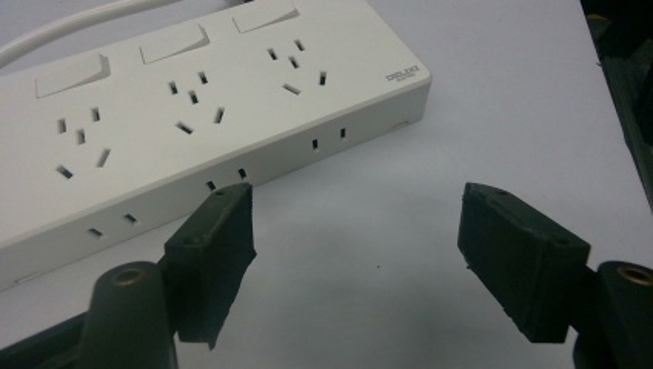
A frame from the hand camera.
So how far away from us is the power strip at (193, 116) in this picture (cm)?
It's about 13.0 centimeters away.
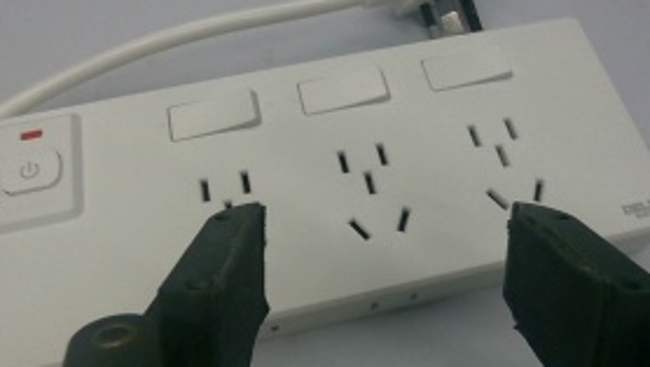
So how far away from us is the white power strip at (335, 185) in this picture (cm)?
It's about 15.9 centimeters away.
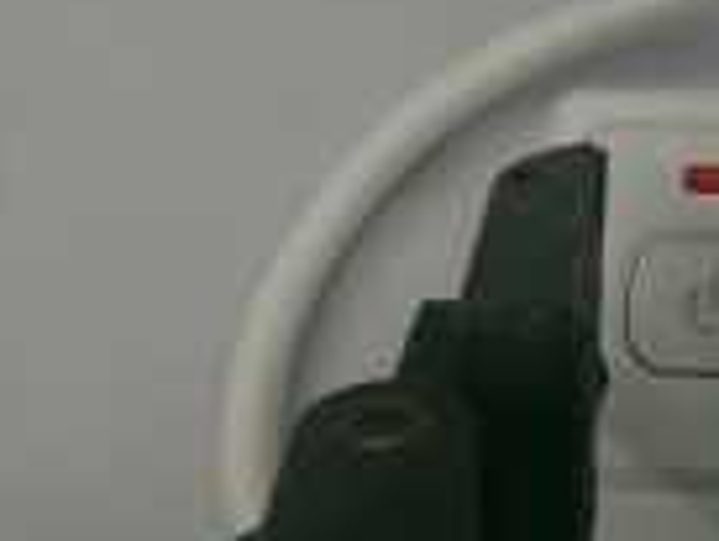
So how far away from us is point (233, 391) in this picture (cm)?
It's about 14.8 centimeters away.
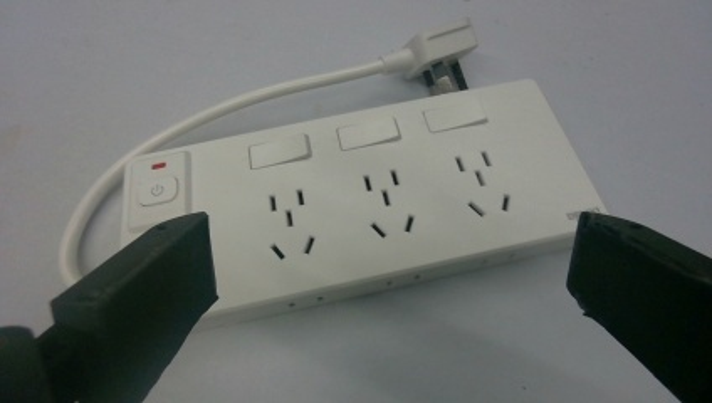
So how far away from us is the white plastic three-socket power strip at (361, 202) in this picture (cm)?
It's about 16.5 centimeters away.
